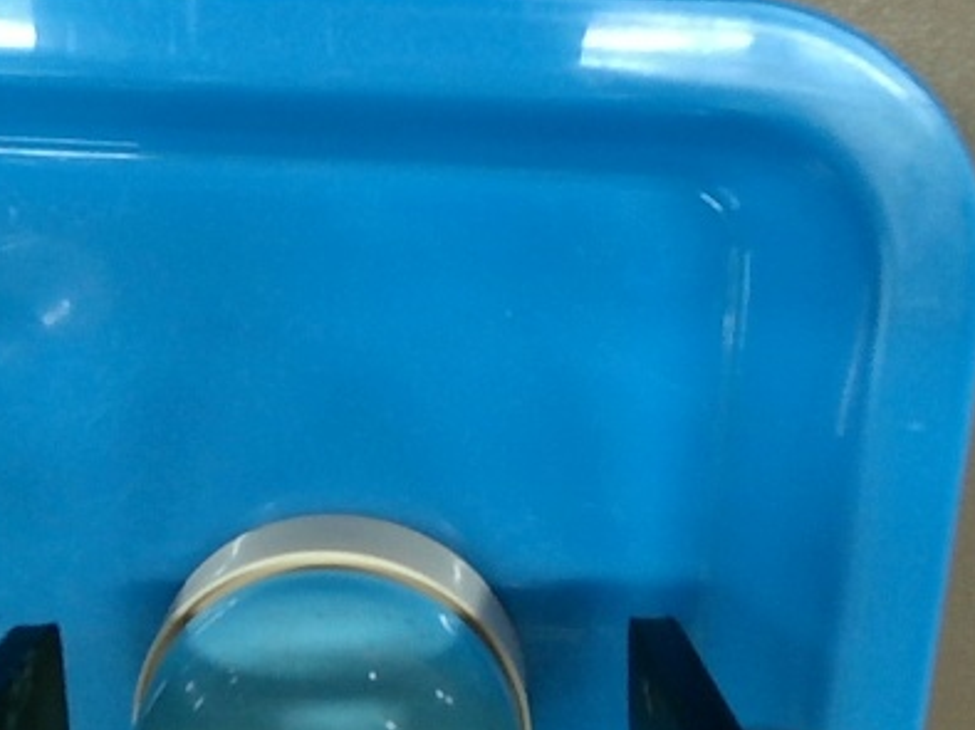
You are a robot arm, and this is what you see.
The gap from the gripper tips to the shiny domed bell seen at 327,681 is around 32 millimeters.
